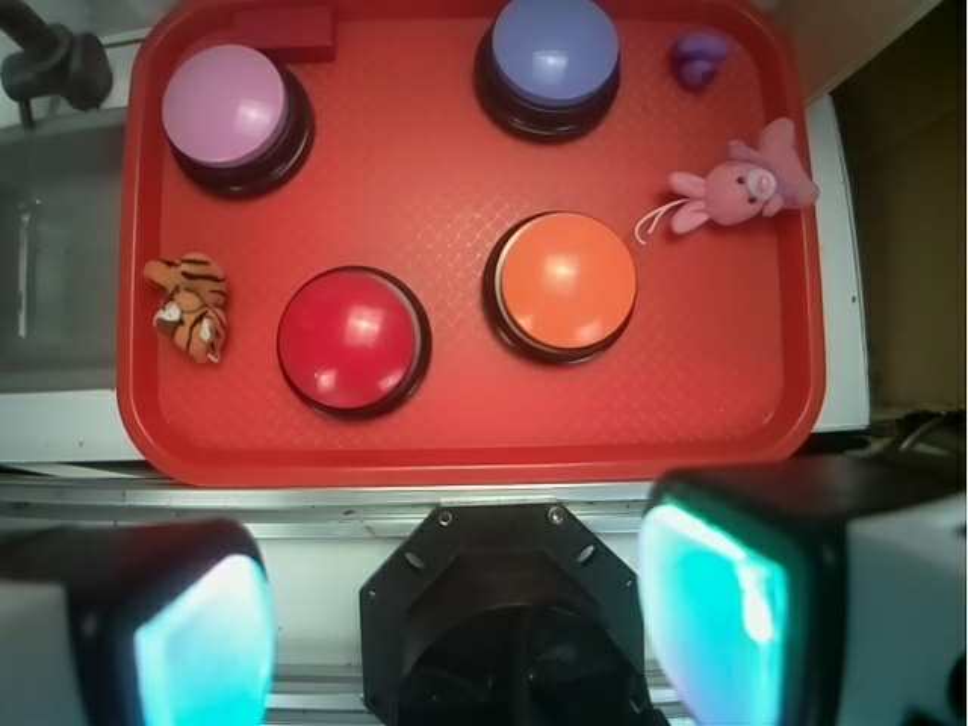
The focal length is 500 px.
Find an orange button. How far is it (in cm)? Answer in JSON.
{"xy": [566, 268], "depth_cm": 26.4}
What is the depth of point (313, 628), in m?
0.283
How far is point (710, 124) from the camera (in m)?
0.303
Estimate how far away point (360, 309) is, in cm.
26.0
